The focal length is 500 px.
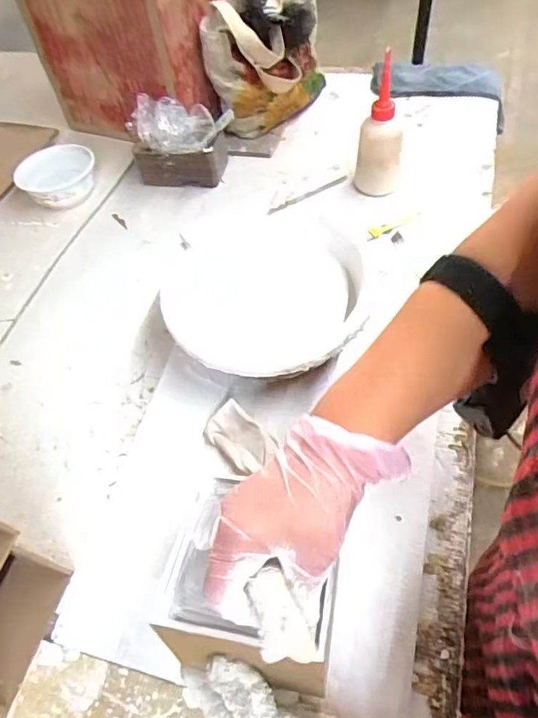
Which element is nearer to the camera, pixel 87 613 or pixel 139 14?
pixel 87 613

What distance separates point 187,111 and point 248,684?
0.71 meters

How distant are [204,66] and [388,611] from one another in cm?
74.0

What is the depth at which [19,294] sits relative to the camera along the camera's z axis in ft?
2.14

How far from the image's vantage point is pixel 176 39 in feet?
2.25

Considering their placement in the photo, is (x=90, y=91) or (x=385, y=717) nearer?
(x=385, y=717)

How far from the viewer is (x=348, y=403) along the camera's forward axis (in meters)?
0.28

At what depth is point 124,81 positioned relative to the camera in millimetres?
744

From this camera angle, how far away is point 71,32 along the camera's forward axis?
0.72m

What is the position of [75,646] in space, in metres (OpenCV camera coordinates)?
(-0.164, 0.244, 0.426)

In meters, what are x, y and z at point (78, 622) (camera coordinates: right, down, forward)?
(-0.165, 0.229, 0.436)

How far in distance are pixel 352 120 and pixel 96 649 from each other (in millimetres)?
834

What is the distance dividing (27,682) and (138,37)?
0.74 m

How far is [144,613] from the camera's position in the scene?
1.416ft

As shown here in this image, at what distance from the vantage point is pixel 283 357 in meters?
0.47

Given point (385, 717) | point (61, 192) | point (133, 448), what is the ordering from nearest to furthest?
point (385, 717) → point (133, 448) → point (61, 192)

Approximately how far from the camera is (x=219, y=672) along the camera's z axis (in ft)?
1.07

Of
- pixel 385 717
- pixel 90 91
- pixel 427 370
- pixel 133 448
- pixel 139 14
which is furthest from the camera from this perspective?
pixel 90 91

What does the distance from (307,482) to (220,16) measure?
68.5cm

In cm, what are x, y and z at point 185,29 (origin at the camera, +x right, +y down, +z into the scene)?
(-11.4, -44.8, 68.8)

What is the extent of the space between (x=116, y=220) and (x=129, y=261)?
0.280 ft

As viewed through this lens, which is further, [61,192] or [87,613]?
[61,192]

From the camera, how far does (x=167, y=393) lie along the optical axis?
0.56 metres
